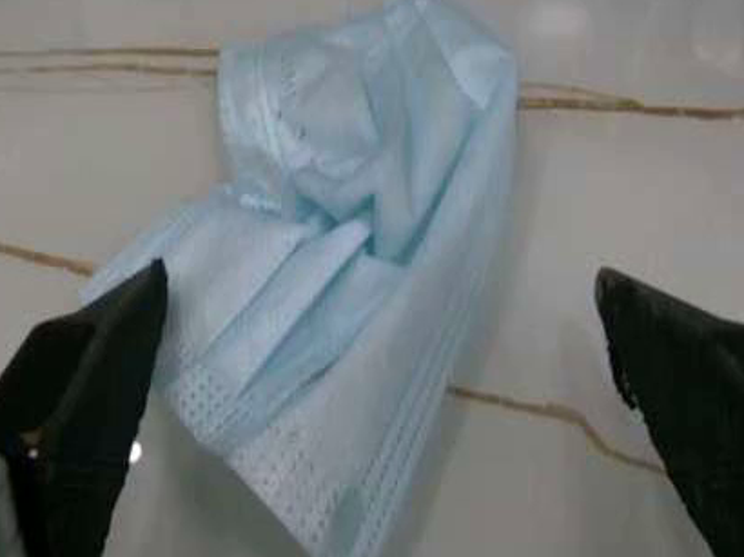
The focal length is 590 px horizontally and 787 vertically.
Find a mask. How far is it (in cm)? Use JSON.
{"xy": [343, 283], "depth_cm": 13.5}
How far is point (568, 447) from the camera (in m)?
0.117
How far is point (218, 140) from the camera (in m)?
0.191
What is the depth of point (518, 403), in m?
0.124
